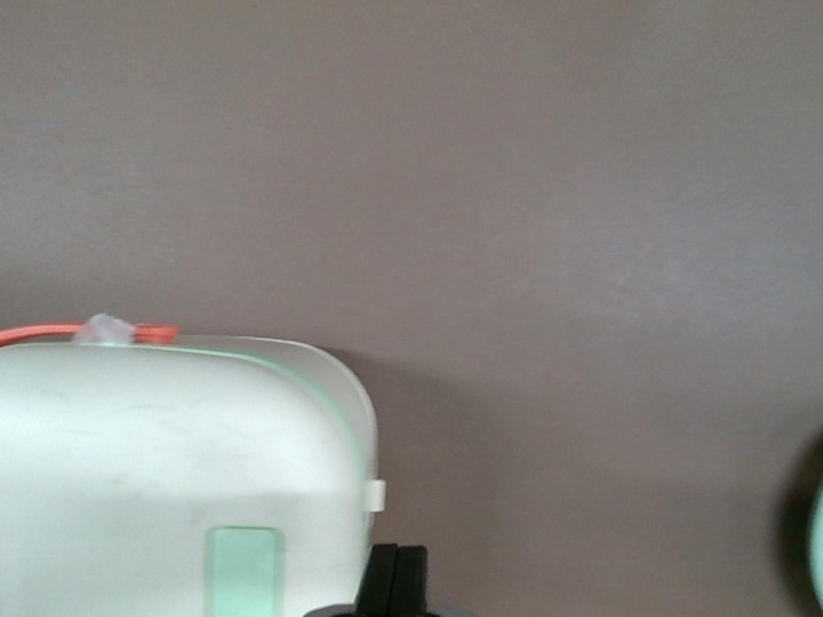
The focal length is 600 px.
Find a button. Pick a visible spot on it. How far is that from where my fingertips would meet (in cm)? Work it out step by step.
Where the fingertips would meet: at (403, 562), depth ≈ 15.5 cm
Button: at (244, 580), depth ≈ 21.3 cm
Forward = object depth − fingertip depth = 21.3 − 15.5 = 5.8 cm
Right of the fingertips ≈ -6.1 cm
Down from the fingertips ≈ 2.7 cm
Straight-line distance = √(forward² + right² + down²) = √(5.8² + (-6.1)² + 2.7²) = 8.8 cm
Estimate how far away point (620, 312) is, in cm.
39.5
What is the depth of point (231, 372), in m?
0.22
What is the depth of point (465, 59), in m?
0.38
